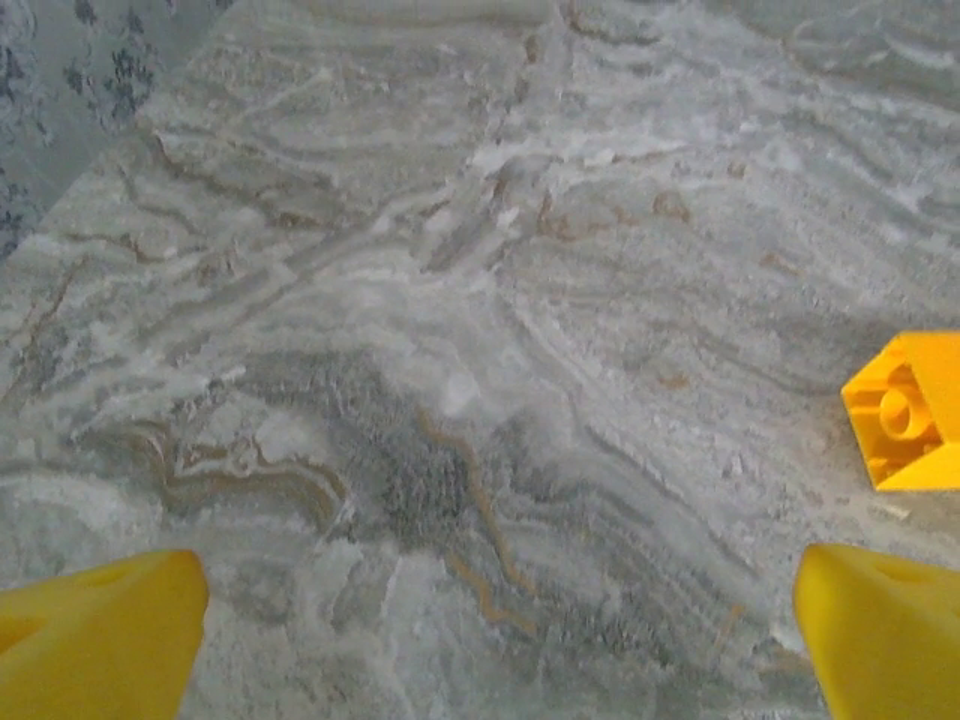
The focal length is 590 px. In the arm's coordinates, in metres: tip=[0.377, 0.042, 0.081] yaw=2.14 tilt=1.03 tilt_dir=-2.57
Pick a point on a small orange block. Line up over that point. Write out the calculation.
Small orange block: pixel (902, 401)
Going straight down, the gripper lands at: (499, 643)
Gap right in the picture: about 0.108 m
Gap up in the picture: about 0.054 m
Picture right, in the arm's axes = (cos(yaw), sin(yaw)) = (cos(2.14), sin(2.14)) = (-0.539, 0.842)
Picture up, in the arm's axes = (-sin(yaw), cos(yaw)) = (-0.842, -0.539)
Move = gap right * picture right + gap up * picture up = 0.108 * (-0.539, 0.842) + 0.054 * (-0.842, -0.539) = (-0.104, 0.062) m
Target = tip + move = (0.377, 0.042) + (-0.104, 0.062) = (0.273, 0.104) m
Distance to move = sqrt((-0.104)^2 + 0.062^2) = 0.121 m
Already lined up (within 0.02 m)? 0.121 >= 0.02, so no
